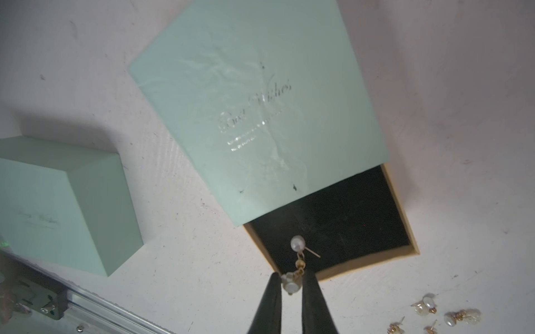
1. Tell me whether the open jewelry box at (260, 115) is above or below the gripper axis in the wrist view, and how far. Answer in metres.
Up by 0.070 meters.
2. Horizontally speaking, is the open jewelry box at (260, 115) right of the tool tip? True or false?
False.
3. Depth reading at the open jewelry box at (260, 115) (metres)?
Approx. 0.089 meters.
